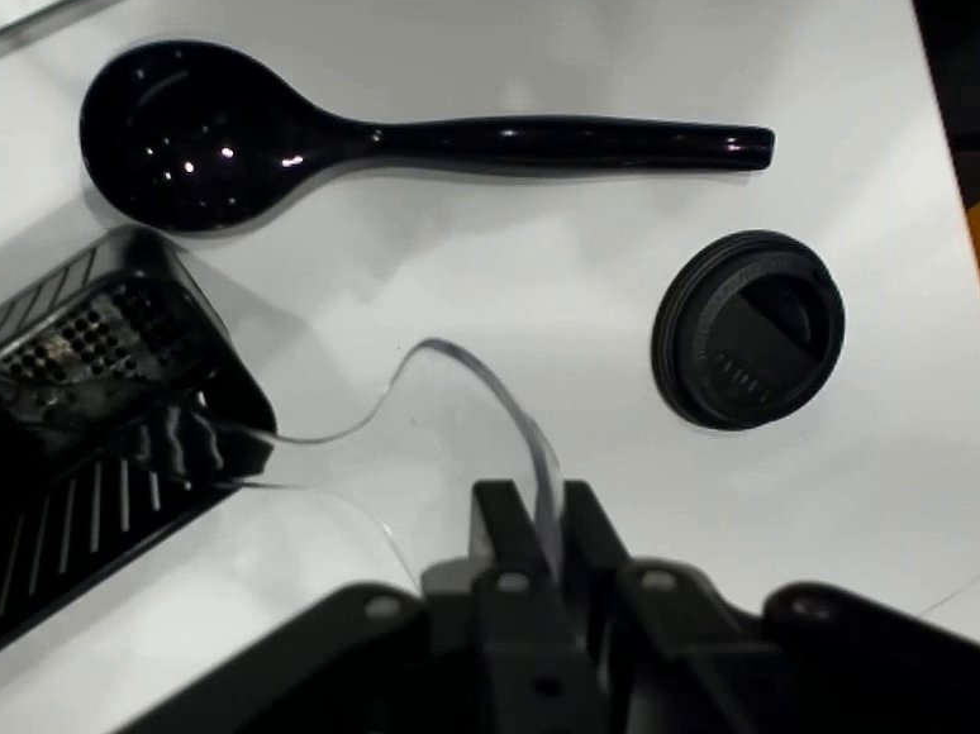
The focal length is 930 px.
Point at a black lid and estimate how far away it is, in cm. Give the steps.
Location: (750, 333)
Edges: (656, 379), (834, 285)
Apparent span = sqrt((834 - 656)^2 + (379 - 285)^2) = 201 px
Physical span ≈ 7.5 cm
Distance from the camera = focal length * physical span / apparent span = 930 * 7.5 / 201 = 34.7 cm
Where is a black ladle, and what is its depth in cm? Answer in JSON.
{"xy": [200, 142], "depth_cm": 29.0}
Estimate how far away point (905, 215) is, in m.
0.37
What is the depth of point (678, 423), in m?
0.38
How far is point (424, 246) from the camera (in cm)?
33.5
